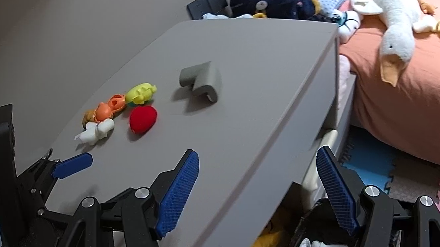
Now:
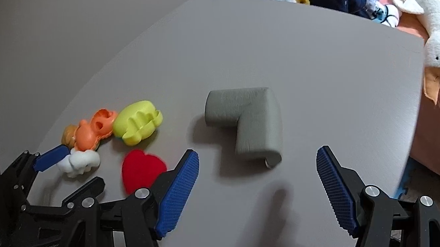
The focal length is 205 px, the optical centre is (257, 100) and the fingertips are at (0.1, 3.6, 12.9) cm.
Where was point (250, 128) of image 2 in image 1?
[199, 78]
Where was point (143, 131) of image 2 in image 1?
[144, 94]
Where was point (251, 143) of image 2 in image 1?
[199, 84]
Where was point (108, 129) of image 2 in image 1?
[121, 105]
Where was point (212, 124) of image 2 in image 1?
[183, 84]
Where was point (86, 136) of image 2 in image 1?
[104, 111]
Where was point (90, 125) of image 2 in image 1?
[107, 104]
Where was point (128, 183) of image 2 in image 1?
[134, 127]
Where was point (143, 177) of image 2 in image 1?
[144, 120]
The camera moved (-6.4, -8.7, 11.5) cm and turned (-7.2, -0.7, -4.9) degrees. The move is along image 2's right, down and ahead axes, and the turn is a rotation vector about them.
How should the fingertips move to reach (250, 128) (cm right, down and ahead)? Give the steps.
In image 1: (199, 78)
Lens distortion: small
Without the rotation = (199, 78) rotated by (7.2, 0.7, 4.9) degrees = (204, 47)
Shift in y = 47 - 128 = -81 px
Pixels from centre = 47 - 100 = -53 px
Depth = (focal length × move down - pixels from centre × move ahead) / shift = (205 × (-8.7) - (-53) × 11.5) / (-81) = (-1783.5 - (-609.5)) / (-81) = -1174 / (-81) = 14.5 cm
Right of the camera = (x - centre x) × depth / focal length = (250 - 257) × 14.5 / 205 = -0.5 cm
Down from the camera = (y - centre y) × depth / focal length = (128 - 100) × 14.5 / 205 = 2.0 cm
From the fingertips = (right, down, depth) - fingertips = (-0.5, 2.0, 14.5) - (0.1, 3.6, 12.9) = (-0.6, -1.6, 1.6) cm
Between the fingers? no
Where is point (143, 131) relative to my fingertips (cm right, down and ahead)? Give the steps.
In image 1: (144, 94)
Lens distortion: too large to triangulate
Depth by eye ≈ 16.3 cm
Right of the camera ≈ -10.3 cm
Down from the camera ≈ 2.9 cm
From the fingertips = (right, down, depth) - fingertips = (-10.3, 2.9, 16.3) - (0.1, 3.6, 12.9) = (-10.4, -0.7, 3.4) cm
Between the fingers? no
